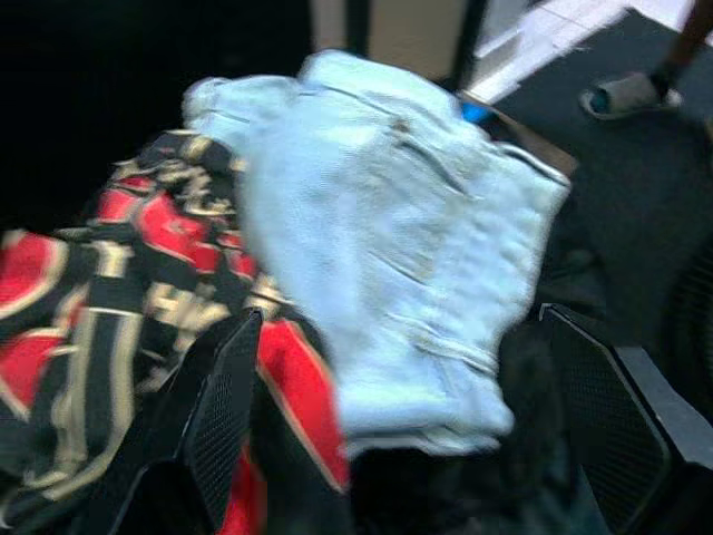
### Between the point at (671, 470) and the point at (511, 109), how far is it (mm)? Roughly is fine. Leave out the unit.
1052

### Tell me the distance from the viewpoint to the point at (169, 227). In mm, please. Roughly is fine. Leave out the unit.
187

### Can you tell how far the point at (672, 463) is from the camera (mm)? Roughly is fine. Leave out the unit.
65

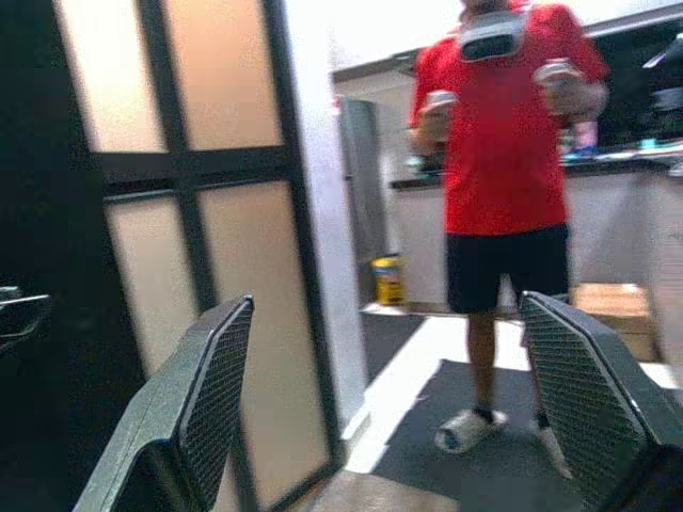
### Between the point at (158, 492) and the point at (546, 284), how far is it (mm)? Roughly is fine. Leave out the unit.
1185

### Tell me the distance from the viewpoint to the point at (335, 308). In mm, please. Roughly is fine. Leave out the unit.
1239

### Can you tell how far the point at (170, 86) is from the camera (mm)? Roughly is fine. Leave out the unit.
838

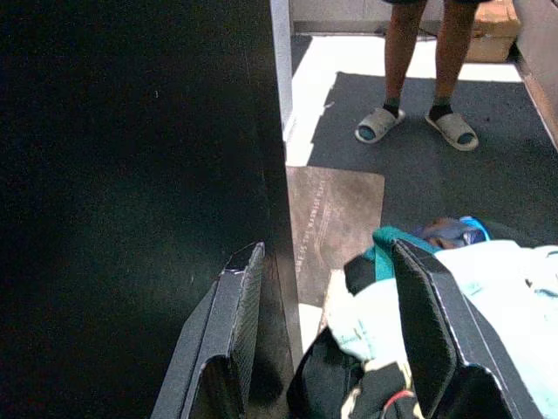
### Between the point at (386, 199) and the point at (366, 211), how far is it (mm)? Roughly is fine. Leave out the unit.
79

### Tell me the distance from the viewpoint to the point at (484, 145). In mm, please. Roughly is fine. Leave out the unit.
1183

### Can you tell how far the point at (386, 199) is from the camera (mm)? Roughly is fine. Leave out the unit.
1052

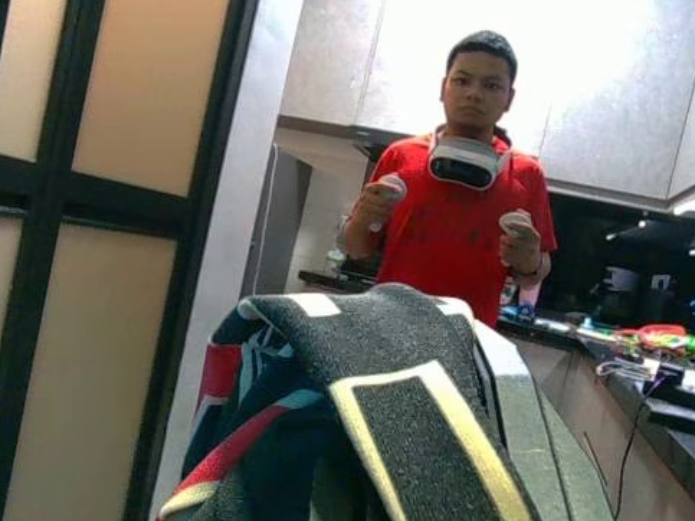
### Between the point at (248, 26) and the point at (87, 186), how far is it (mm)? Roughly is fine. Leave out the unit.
472

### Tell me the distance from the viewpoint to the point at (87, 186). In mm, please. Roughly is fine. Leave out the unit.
954

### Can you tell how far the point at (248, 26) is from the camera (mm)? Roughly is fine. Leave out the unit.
1179

